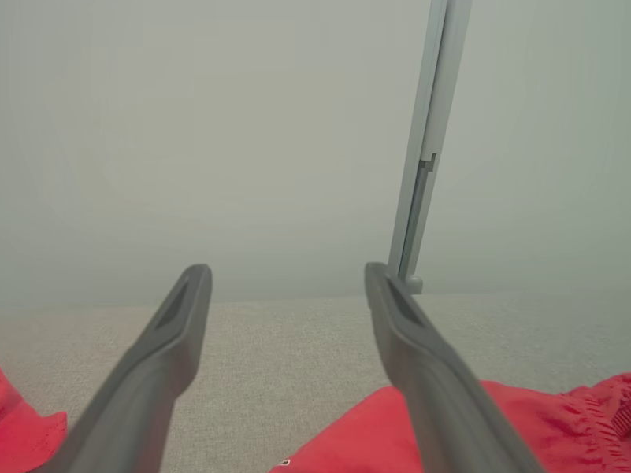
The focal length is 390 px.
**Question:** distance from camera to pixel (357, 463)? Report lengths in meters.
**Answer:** 0.221m

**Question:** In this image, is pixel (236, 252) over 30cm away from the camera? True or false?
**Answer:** true

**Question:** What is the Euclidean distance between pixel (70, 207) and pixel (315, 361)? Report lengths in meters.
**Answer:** 0.510m

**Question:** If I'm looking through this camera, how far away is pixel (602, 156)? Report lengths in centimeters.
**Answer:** 82.9cm

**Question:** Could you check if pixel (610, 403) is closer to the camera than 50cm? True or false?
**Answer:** true

